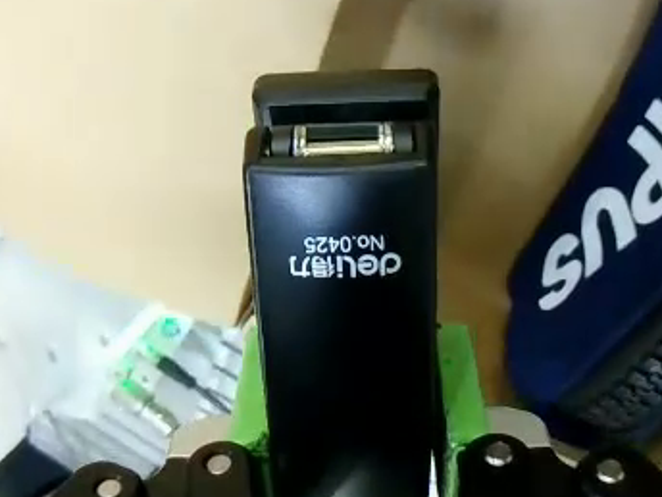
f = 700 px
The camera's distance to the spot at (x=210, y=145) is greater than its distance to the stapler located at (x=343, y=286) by one hundred five millimetres.
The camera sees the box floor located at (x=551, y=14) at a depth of two hundred thirty-four millimetres.
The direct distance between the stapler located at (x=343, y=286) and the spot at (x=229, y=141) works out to one hundred fourteen millimetres.
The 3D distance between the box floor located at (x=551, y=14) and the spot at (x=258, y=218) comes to one hundred seventy-nine millimetres.
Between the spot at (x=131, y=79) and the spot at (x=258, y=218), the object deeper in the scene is the spot at (x=131, y=79).
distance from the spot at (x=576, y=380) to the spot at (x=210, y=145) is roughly one hundred thirty-three millimetres
